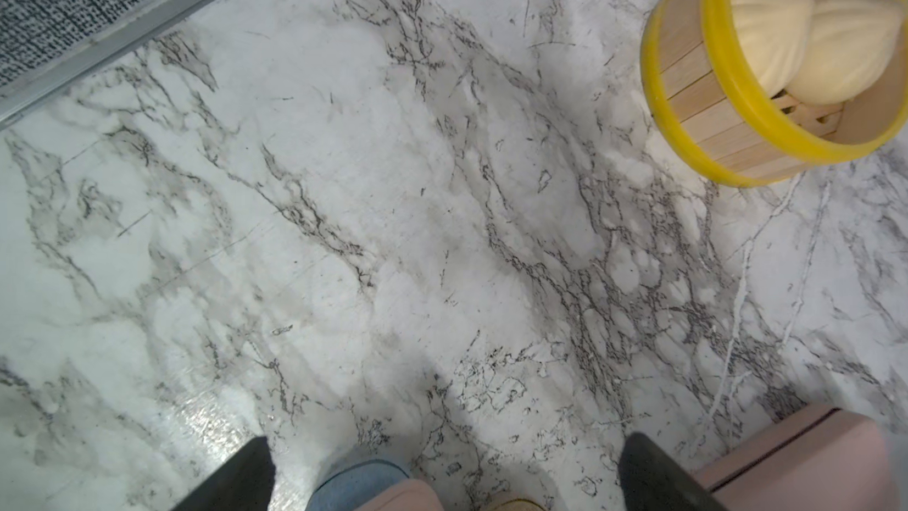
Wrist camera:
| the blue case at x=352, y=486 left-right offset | 42 mm left |
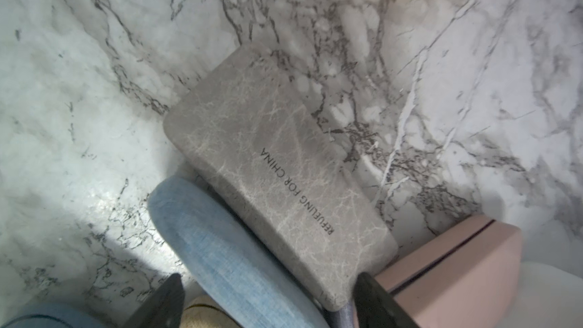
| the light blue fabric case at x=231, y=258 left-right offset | 15 mm left |
